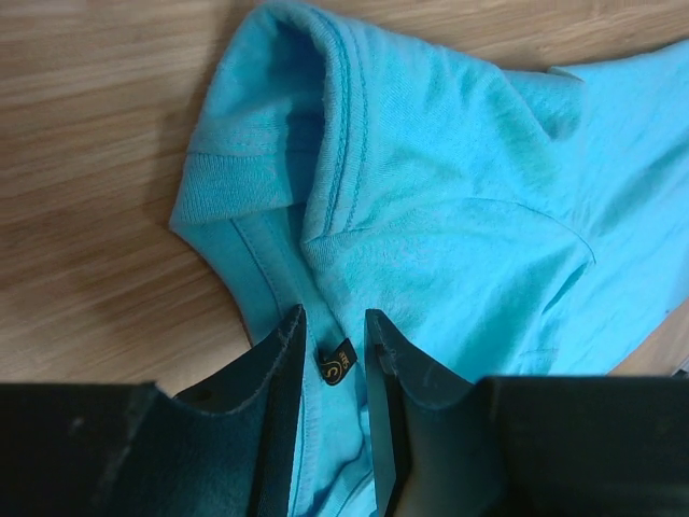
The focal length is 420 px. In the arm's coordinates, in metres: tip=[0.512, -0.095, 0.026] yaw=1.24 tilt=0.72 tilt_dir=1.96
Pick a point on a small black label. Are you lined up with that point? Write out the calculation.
Small black label: pixel (334, 366)
Where the gripper would land, going straight down: (327, 305)
Offset right in the picture: about 0.002 m
Offset up in the picture: about -0.027 m
Picture right, in the arm's axes = (cos(yaw), sin(yaw)) = (cos(1.24), sin(1.24)) = (0.325, 0.946)
Picture up, in the arm's axes = (-sin(yaw), cos(yaw)) = (-0.946, 0.325)
Move = offset right * picture right + offset up * picture up = 0.002 * (0.325, 0.946) + (-0.027) * (-0.946, 0.325) = (0.026, -0.007) m
Goal = tip + move = (0.512, -0.095) + (0.026, -0.007) = (0.538, -0.102) m
Distance to move = sqrt(0.026^2 + (-0.007)^2) = 0.027 m
Lined up (within 0.02 m)? 0.027 >= 0.02, so no
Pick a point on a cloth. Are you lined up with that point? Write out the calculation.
Cloth: pixel (371, 167)
Where the gripper would land, going straight down: (327, 305)
Offset right in the picture: about 0.013 m
Offset up in the picture: about 0.050 m
Picture right, in the arm's axes = (cos(yaw), sin(yaw)) = (cos(1.24), sin(1.24)) = (0.325, 0.946)
Picture up, in the arm's axes = (-sin(yaw), cos(yaw)) = (-0.946, 0.325)
Move = offset right * picture right + offset up * picture up = 0.013 * (0.325, 0.946) + 0.050 * (-0.946, 0.325) = (-0.043, 0.029) m
Goal = tip + move = (0.512, -0.095) + (-0.043, 0.029) = (0.469, -0.066) m
Distance to move = sqrt((-0.043)^2 + 0.029^2) = 0.052 m
Lined up (within 0.02 m)? 0.052 >= 0.02, so no
